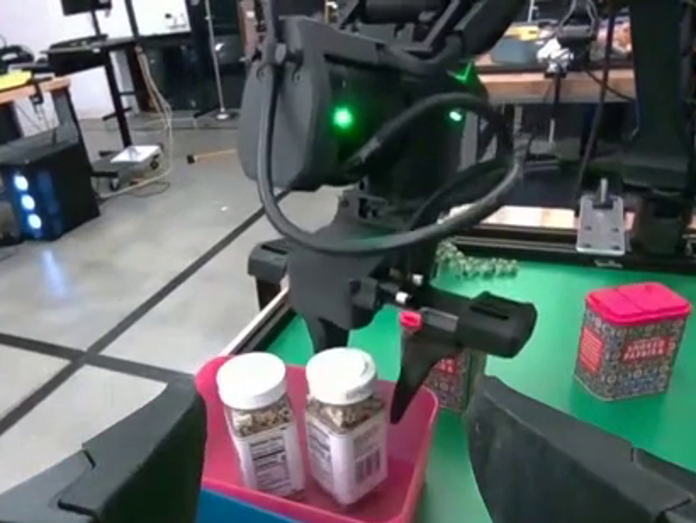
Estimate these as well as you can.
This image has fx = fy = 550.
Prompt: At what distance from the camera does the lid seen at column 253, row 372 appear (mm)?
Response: 379 millimeters

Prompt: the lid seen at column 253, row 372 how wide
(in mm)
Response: 47 millimeters

